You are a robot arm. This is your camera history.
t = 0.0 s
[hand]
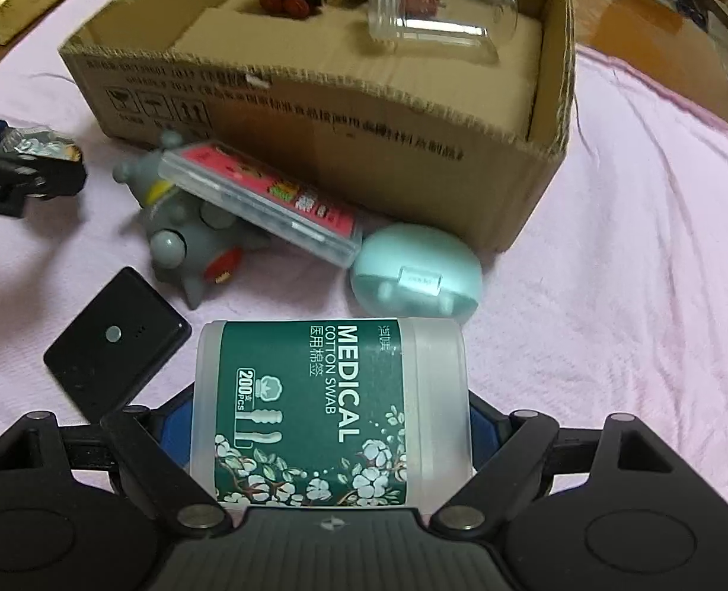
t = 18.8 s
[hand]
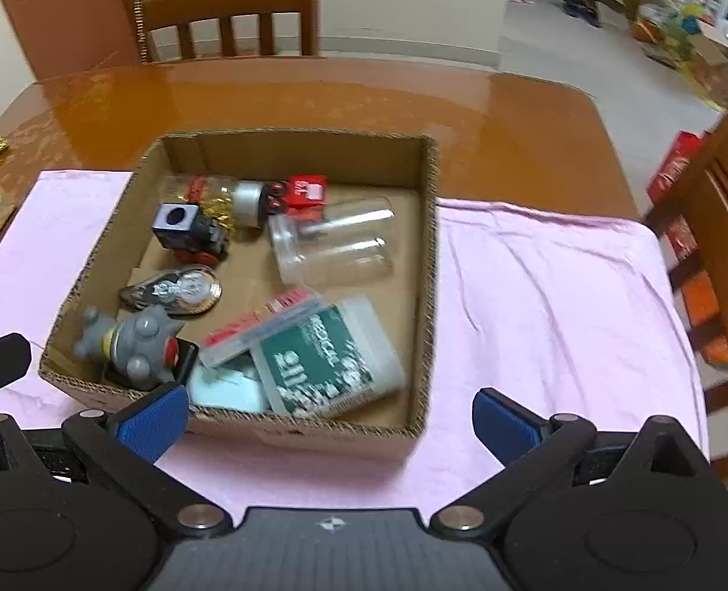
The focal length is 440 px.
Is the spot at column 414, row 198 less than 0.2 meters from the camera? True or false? false
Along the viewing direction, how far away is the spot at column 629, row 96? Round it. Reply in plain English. Close to 1.88 meters.
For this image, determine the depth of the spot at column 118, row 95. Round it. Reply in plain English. The camera is 0.52 meters from the spot at column 118, row 95.
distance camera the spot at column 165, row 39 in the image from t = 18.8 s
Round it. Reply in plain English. That's 1.94 meters.
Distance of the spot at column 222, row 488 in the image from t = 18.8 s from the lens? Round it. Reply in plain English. Roughly 0.27 meters.
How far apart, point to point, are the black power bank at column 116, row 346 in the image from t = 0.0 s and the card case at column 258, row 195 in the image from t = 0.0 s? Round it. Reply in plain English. It comes to 0.10 meters.
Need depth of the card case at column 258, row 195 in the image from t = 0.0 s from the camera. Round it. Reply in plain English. Close to 0.16 meters.
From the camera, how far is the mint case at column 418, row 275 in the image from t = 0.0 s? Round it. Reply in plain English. Around 0.19 meters.
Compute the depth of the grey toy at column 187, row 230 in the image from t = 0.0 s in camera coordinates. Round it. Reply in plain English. That's 0.17 meters.
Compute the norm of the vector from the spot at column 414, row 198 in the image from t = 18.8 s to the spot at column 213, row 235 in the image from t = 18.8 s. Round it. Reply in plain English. 0.18 meters or so.
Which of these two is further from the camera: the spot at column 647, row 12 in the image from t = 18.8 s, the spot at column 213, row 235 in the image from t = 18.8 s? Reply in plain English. The spot at column 647, row 12 in the image from t = 18.8 s.
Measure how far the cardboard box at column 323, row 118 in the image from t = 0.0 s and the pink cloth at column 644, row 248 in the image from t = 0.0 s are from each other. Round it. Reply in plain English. My estimate is 0.20 meters.
